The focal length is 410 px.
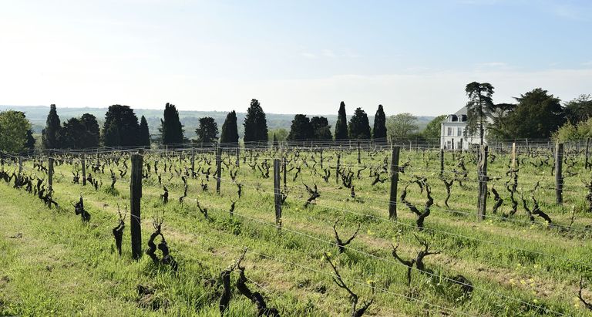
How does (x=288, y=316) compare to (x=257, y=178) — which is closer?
(x=288, y=316)

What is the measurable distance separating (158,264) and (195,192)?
9934mm

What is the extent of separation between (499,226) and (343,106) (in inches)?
2134

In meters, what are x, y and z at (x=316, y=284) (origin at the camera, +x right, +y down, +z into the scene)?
(0.31, 1.93, 6.38)

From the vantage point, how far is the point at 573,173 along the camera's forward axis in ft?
61.7

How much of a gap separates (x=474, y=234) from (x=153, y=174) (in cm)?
2046

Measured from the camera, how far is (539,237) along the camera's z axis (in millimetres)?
9156

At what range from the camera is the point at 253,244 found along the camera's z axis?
8.45 m

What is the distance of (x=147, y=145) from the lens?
63906mm

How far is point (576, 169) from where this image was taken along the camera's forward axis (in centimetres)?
2067

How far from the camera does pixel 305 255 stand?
7781mm

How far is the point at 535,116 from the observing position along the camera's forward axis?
5144 centimetres

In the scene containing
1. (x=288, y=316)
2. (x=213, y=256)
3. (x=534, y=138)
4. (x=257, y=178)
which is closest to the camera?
(x=288, y=316)

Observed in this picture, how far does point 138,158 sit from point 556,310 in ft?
22.1

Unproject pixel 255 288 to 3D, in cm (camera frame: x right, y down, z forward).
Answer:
(-61, 195, 624)

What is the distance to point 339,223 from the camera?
10.6m

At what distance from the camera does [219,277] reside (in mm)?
6184

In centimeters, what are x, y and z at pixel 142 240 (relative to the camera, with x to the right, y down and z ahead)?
(-316, 168, 852)

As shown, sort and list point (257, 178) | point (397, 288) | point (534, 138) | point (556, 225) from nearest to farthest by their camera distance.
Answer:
point (397, 288) < point (556, 225) < point (257, 178) < point (534, 138)

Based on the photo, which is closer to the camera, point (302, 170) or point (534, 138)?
point (302, 170)

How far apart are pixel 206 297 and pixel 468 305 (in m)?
3.55

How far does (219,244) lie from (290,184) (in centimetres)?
1011

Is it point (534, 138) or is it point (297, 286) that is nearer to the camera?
point (297, 286)
